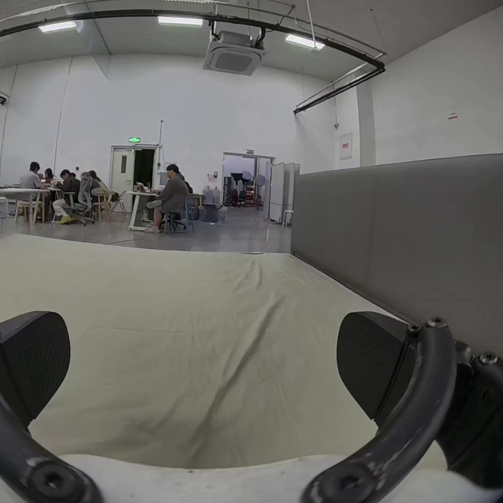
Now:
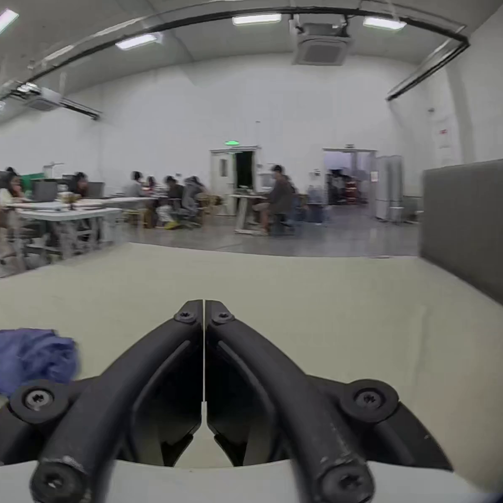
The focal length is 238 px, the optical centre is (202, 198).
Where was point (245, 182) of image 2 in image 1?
[143, 180]
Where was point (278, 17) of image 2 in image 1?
[200, 22]
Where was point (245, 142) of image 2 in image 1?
[146, 140]
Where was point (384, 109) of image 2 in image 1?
[290, 120]
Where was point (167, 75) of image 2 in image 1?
[81, 64]
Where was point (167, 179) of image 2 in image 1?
[64, 172]
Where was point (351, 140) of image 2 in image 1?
[251, 146]
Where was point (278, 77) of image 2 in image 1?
[189, 80]
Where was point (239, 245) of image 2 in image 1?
[130, 241]
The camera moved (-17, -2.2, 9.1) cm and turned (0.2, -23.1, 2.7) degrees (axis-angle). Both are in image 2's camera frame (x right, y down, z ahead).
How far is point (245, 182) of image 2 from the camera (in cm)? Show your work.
Match in image 1: (143, 180)
Lens distortion: small
With the camera's turn undone = (143, 180) rotated by (-0.2, 23.1, -2.7) degrees = (240, 182)
Disparity in x = 240 - 245 = -5 px, too small to triangulate
Depth ≈ 714.2 cm
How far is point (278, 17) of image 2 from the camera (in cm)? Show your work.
Match in image 1: (200, 22)
Lens distortion: too large to triangulate
Depth ≈ 469.2 cm
